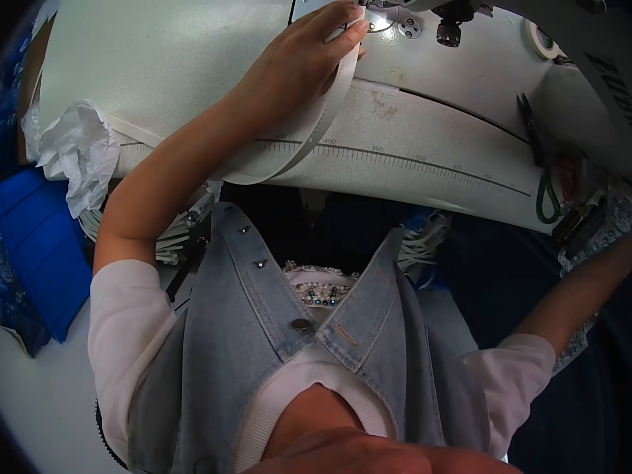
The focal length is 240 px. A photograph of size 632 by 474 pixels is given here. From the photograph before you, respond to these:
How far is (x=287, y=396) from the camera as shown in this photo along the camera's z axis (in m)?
0.175

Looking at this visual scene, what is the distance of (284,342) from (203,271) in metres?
0.142

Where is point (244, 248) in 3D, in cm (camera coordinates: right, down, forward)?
(-9.1, 1.4, 29.9)

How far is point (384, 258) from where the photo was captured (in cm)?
28.2

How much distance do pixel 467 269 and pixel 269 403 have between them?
0.949m

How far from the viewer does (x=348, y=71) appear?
0.545 feet

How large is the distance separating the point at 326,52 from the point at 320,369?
26.9 cm

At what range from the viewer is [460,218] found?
0.858m

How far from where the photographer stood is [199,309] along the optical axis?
21.0 cm

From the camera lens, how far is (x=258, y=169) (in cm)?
24.5

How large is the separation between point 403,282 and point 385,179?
0.139 m

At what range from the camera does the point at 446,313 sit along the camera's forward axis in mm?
1024

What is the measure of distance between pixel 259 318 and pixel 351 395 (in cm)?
11.0

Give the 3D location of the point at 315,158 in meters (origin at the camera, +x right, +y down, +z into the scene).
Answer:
(-0.001, -0.081, 0.241)

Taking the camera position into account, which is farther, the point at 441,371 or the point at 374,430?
the point at 441,371

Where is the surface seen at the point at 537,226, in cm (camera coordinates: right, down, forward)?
(35.6, -1.7, 26.9)

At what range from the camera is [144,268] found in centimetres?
20.8

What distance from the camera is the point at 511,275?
2.092 feet

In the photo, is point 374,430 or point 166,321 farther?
point 166,321

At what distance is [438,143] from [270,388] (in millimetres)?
293
